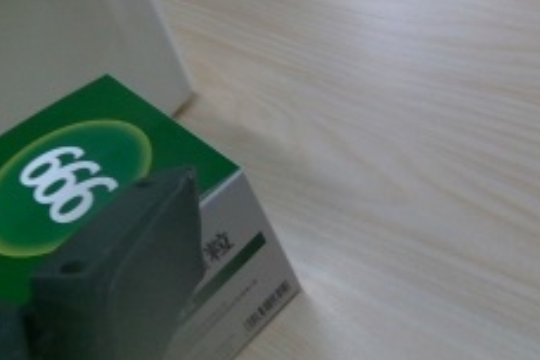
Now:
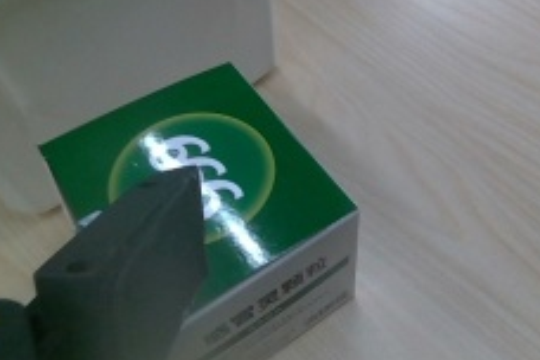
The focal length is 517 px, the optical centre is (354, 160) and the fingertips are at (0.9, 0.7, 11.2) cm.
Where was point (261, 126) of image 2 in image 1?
[143, 123]
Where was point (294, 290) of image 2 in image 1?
[205, 279]
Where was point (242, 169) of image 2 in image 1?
[118, 164]
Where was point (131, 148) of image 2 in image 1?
[2, 173]
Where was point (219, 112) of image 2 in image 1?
[97, 119]
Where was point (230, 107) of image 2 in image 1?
[110, 112]
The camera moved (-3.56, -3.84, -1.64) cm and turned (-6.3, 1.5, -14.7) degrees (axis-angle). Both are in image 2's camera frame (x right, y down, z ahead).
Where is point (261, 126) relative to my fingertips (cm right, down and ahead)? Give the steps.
Same point in image 1: (143, 123)
Lens distortion: small
Without the rotation = (143, 123) rotated by (6.3, -1.5, 14.7) degrees = (147, 9)
Parallax in y = 9 - 126 = -117 px
Pixels from centre = 9 - 160 = -151 px
Depth = (focal length · move down - pixels from centre · move ahead) / parallax = (517 · (-3.84) - (-151) · (-1.64)) / (-117) = (-1985.28 - 247.64) / (-117) = -2232.92 / (-117) = 19.1 cm
Right of the camera = (x - centre x) · depth / focal length = (261 - 354) · 19.1 / 517 = -3.4 cm
Down from the camera = (y - centre y) · depth / focal length = (126 - 160) · 19.1 / 517 = -1.3 cm
Offset = (right, down, depth) - fingertips = (-3.4, -1.3, 19.1) - (0.9, 0.7, 11.2) = (-4.3, -2.0, 7.9) cm
If I closed now, would that point be between the fingertips? no
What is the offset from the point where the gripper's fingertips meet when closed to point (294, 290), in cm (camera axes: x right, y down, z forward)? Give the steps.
Same point in image 1: (205, 279)
Lens distortion: small
Without the rotation = (205, 279) rotated by (6.3, -1.5, 14.7) degrees = (175, 179)
Parallax in x = 175 - 294 = -119 px
Pixels from centre = 175 - 354 = -179 px
Depth = (focal length · move right - pixels from centre · move ahead) / parallax = (517 · (-3.56) - (-179) · (-1.64)) / (-119) = (-1840.52 - 293.56) / (-119) = -2134.08 / (-119) = 17.9 cm
Right of the camera = (x - centre x) · depth / focal length = (294 - 354) · 17.9 / 517 = -2.1 cm
Down from the camera = (y - centre y) · depth / focal length = (290 - 160) · 17.9 / 517 = 4.5 cm
Offset = (right, down, depth) - fingertips = (-2.1, 4.5, 17.9) - (0.9, 0.7, 11.2) = (-3.0, 3.8, 6.7) cm
If I closed now, would that point be between the fingertips? no
